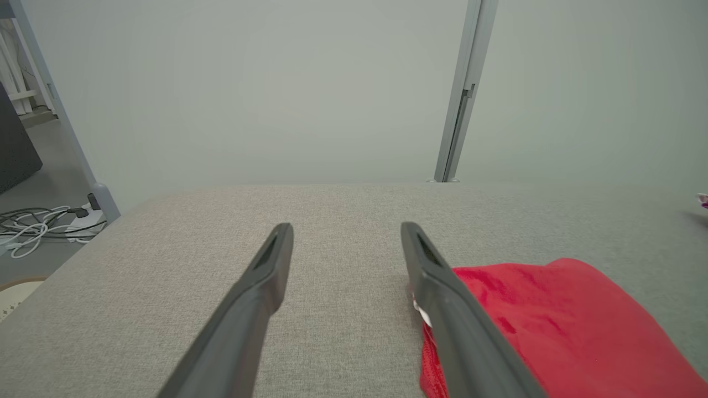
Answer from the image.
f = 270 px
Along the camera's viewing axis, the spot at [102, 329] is 22 centimeters out.
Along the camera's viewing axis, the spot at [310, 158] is 76 centimeters out.
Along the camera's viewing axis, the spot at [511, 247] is 31 centimeters out.
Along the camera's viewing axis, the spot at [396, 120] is 72 centimeters out.
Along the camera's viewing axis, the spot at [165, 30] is 58 centimeters out.
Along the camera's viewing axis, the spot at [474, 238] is 33 centimeters out.
